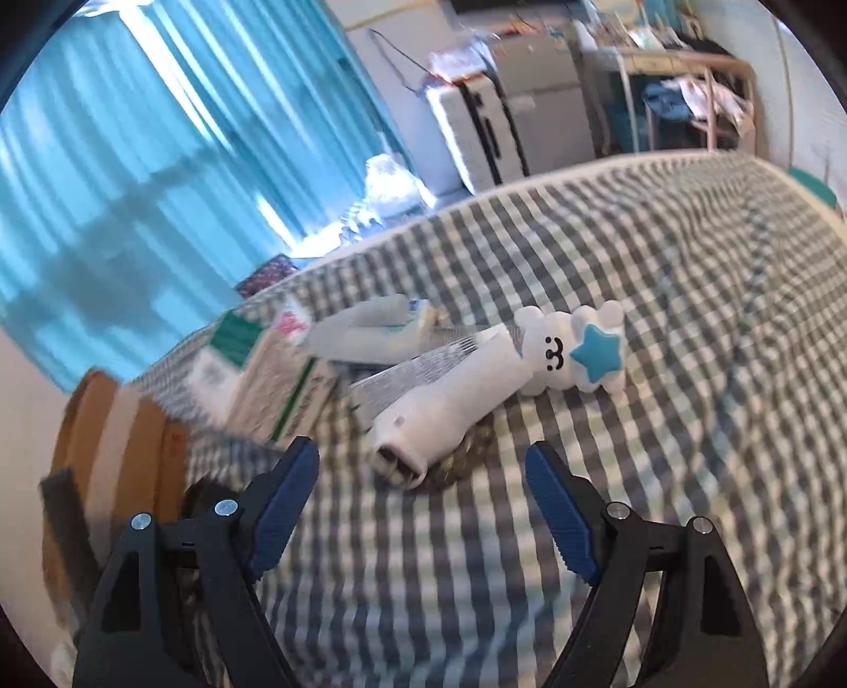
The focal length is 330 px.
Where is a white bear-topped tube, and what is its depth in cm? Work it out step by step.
Pixel: (424, 426)
Endpoints: (386, 460), (514, 346)
Apparent size = sqrt((514 - 386)^2 + (460 - 346)^2) = 171 px
Actual size ≈ 9.4 cm
Distance = focal length * actual size / apparent size = 330 * 9.4 / 171 = 18.1 cm
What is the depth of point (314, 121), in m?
1.418
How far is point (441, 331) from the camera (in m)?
0.243
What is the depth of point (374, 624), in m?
0.141
